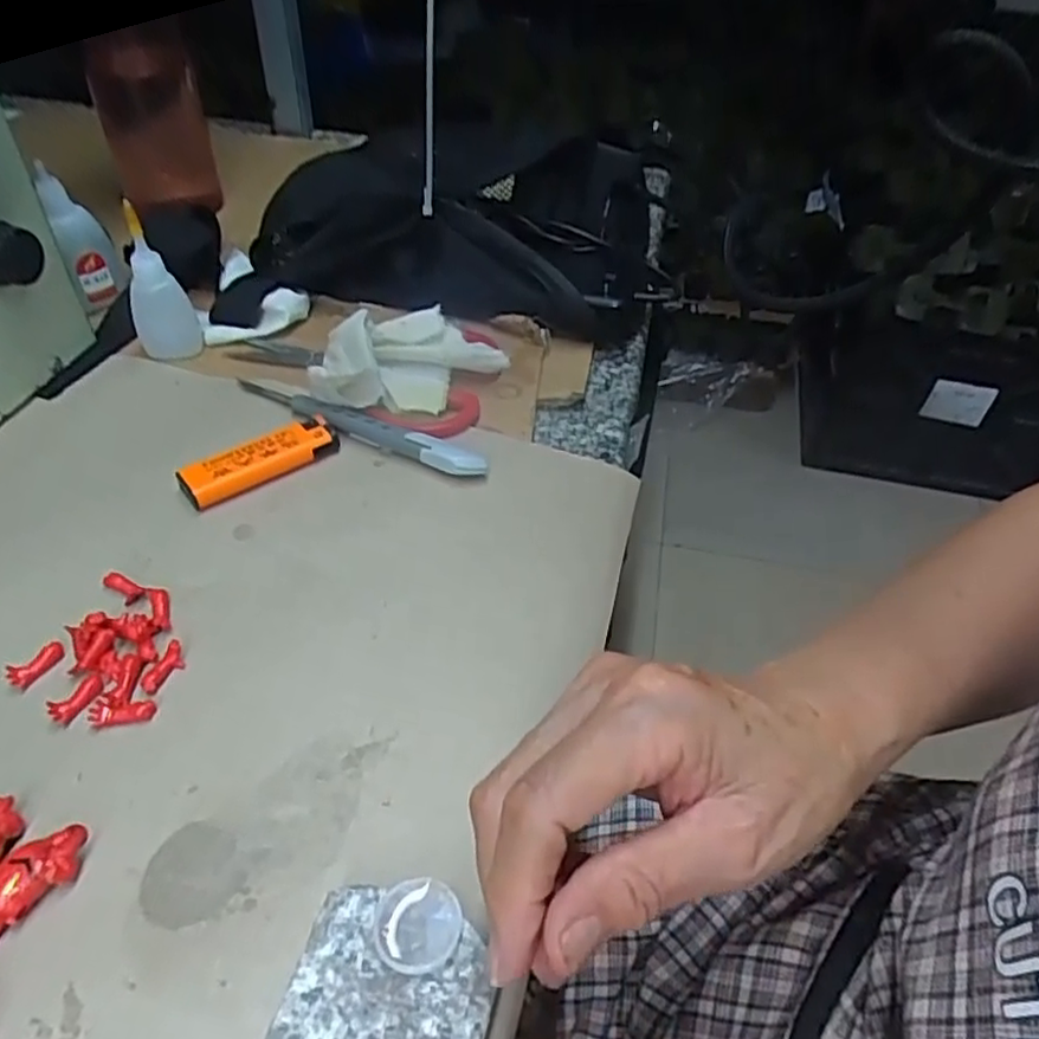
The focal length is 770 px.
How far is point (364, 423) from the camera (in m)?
0.408
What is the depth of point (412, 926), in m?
0.239
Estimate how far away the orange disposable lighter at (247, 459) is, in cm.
39.5
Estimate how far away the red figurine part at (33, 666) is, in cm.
31.9
